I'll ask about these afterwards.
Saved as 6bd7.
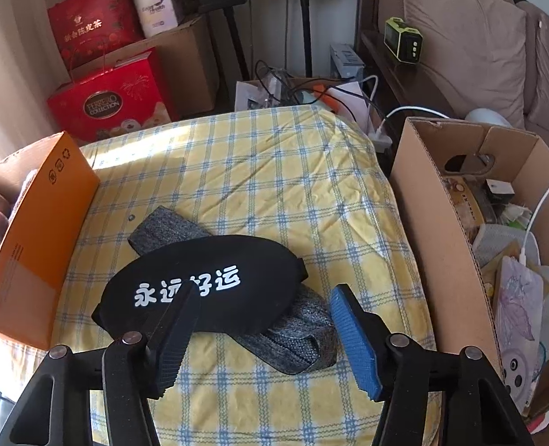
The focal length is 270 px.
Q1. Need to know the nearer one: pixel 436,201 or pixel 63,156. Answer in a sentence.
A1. Pixel 436,201 is nearer.

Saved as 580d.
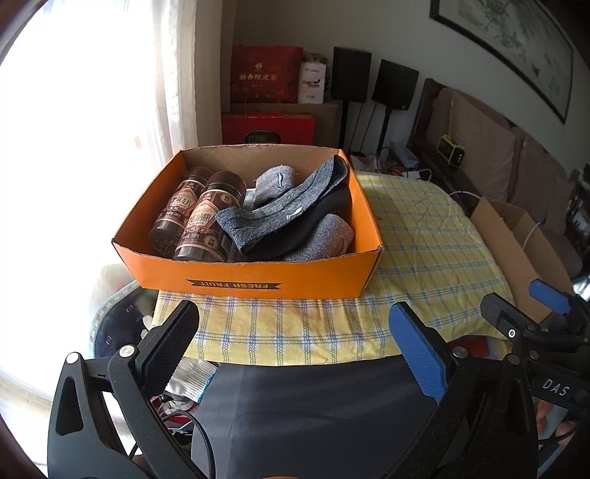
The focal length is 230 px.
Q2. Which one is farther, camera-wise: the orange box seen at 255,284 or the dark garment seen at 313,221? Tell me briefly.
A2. the dark garment

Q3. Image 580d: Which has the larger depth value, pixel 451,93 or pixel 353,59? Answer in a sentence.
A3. It would be pixel 451,93.

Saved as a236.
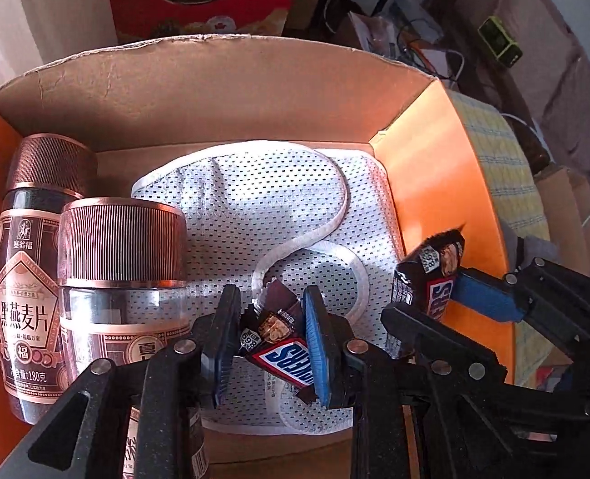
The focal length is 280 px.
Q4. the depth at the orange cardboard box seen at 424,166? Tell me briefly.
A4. Close to 17.3 cm.

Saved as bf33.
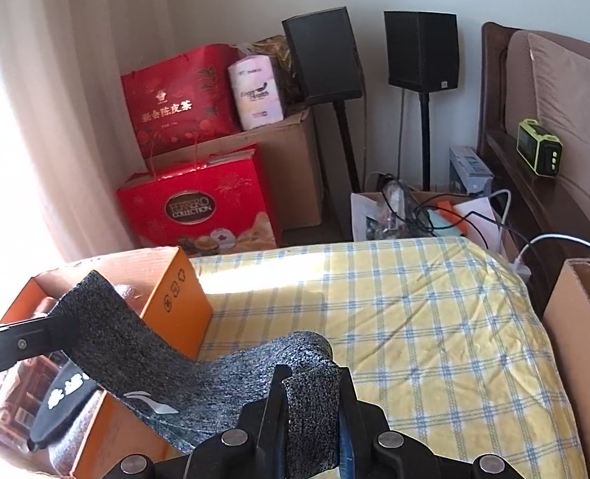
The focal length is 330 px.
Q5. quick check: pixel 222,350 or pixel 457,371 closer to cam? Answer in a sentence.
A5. Pixel 457,371 is in front.

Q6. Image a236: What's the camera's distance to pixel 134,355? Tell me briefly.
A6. Estimated at 8.5 cm.

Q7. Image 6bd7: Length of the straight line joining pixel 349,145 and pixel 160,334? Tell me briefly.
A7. Just about 29.0 cm.

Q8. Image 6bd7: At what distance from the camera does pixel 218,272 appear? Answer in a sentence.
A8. Its depth is about 21.6 cm.

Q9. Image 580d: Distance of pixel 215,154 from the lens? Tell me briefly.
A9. Maybe 38.2 cm.

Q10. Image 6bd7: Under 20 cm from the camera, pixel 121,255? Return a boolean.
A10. False

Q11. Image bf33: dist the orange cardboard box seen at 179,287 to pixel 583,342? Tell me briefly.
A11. ~38.6 cm

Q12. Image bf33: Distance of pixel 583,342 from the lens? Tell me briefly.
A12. Close to 20.0 cm.

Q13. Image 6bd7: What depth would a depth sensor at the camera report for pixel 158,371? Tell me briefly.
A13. Close to 6.6 cm.

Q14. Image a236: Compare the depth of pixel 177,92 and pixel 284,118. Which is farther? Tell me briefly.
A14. Looks like pixel 284,118.

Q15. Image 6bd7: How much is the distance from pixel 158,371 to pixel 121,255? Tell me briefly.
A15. About 21.8 cm.

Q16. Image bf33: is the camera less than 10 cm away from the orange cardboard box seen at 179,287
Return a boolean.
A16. False

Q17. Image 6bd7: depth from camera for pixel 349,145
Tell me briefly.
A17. Somewhere near 30.4 cm.

